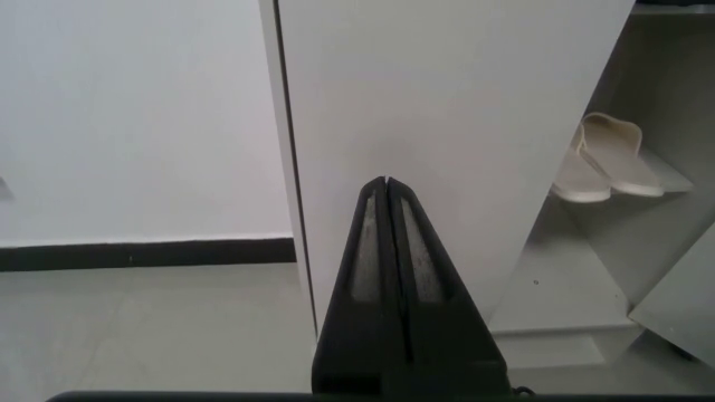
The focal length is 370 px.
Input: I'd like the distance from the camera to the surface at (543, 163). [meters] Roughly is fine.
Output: 0.30 m
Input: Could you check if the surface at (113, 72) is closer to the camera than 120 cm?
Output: yes
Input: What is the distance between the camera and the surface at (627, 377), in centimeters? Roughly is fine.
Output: 58 cm
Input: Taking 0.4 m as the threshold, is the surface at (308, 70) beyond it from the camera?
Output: no
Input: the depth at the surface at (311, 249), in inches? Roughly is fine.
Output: 13 in
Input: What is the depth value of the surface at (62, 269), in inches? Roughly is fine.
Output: 28 in
